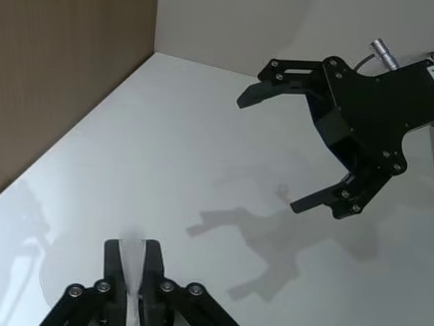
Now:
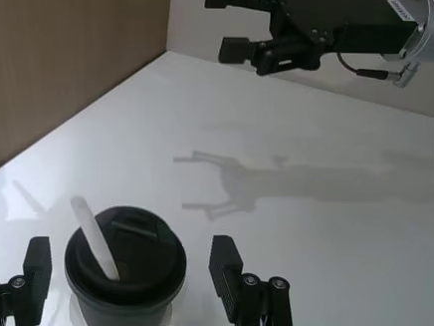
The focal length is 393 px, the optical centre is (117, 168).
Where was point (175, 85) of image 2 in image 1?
[167, 93]
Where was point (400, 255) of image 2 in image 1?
[410, 278]
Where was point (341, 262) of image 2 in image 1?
[353, 290]
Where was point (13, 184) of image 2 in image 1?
[6, 221]
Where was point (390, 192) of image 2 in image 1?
[394, 206]
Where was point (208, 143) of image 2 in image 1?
[206, 159]
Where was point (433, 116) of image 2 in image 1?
hidden
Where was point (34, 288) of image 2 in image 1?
on the gripper
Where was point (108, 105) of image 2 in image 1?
[100, 120]
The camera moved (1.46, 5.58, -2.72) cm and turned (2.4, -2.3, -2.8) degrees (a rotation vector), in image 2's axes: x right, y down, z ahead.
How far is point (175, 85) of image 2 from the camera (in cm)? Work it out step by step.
Match in image 1: (167, 93)
Lens distortion: small
Without the rotation = (167, 93) rotated by (-2.4, 2.3, 2.8) degrees = (186, 112)
Parallax in y = 112 − 85 = 27 px
Pixels from centre = 112 − 168 = -56 px
Depth = (focal length × move down − pixels from centre × move ahead) ÷ parallax = (393 × 5.58 − (-56) × (-2.72)) ÷ 27 = (2192.94 − 152.32) ÷ 27 = 2040.62 ÷ 27 = 75.6 cm
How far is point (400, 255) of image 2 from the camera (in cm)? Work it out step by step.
Match in image 1: (410, 278)
Lens distortion: too large to triangulate
Depth ≈ 42.9 cm
